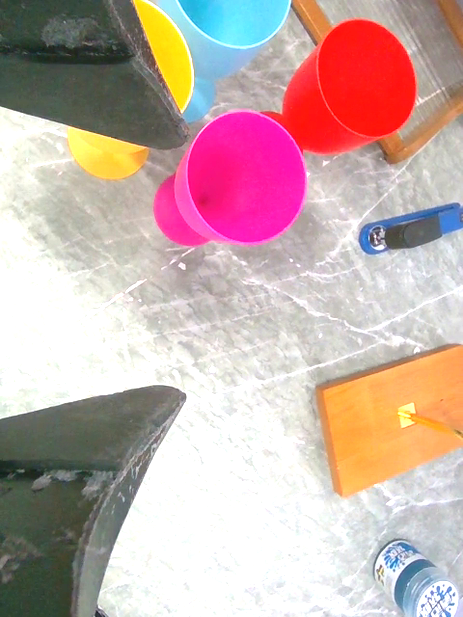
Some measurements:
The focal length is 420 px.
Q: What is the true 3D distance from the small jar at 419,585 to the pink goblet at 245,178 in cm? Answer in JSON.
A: {"value_cm": 48.2}
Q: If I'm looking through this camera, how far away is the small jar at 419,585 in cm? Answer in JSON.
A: {"value_cm": 48.1}
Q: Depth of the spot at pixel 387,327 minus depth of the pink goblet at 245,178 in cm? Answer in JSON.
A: {"value_cm": 17.2}
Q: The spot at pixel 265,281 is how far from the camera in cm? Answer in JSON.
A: {"value_cm": 44.9}
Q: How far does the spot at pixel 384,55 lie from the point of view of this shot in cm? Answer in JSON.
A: {"value_cm": 29.7}
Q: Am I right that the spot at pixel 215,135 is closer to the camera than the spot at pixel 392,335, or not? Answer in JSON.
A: {"value": true}
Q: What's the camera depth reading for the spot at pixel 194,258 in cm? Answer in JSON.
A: {"value_cm": 42.2}
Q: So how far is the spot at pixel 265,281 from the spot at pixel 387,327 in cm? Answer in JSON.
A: {"value_cm": 17.1}
